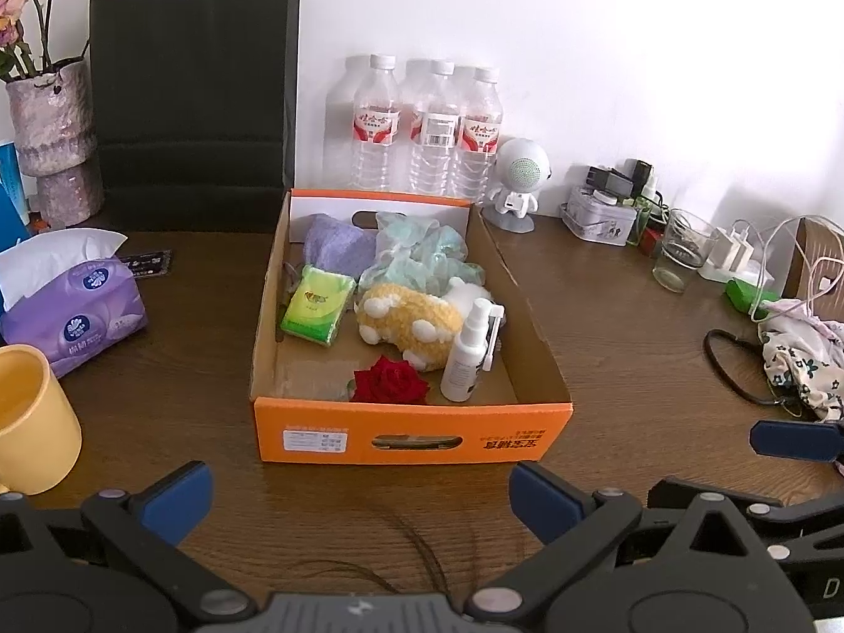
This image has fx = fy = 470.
> In the photo, does the black bag seen at (193, 77) lie right or left of the green tissue pack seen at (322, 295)?
left
> Which way, left or right, should the yellow mug be dragged across the image to reach the green tissue pack?
right
> I need to know whether the green tissue pack is narrow enough for fingers that open to 0.028 metres. Is it? Answer yes or no.
no
> The green tissue pack won't move. To reach it, does the yellow mug go up or down in the image?
up
> If the robot picked up the green tissue pack, would it need to carry it left or right to reach the orange cardboard box seen at (516, 411)?
right
> Versus the white spray bottle, is the black bag seen at (193, 77) further right or further left in the image?
left
> Relative to the photo, should the yellow mug be pushed down or up so it arrives at the white spray bottle?
up
